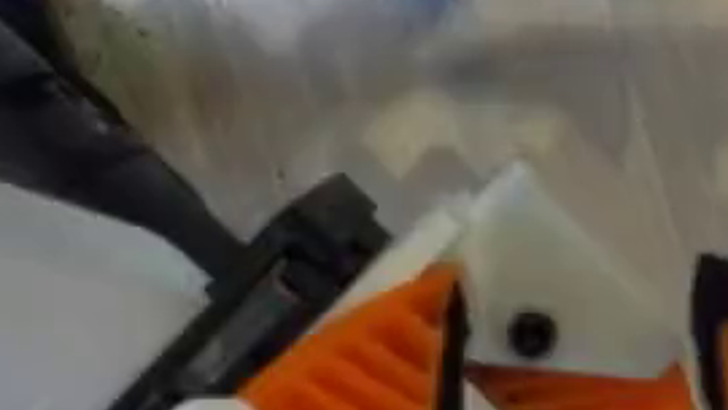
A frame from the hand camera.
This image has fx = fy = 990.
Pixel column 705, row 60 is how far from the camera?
Around 36 centimeters
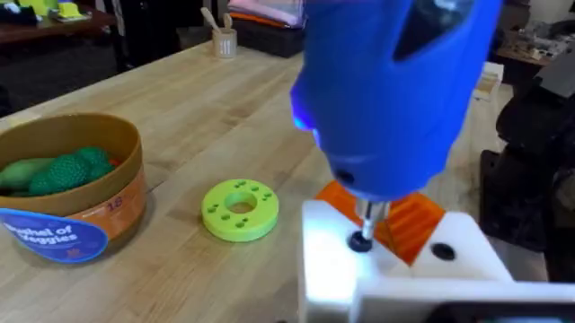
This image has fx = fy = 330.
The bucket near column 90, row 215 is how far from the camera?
Around 29 centimeters
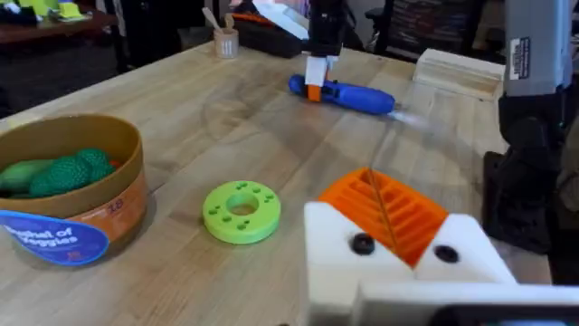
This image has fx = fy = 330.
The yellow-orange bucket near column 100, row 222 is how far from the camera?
Around 30 centimeters
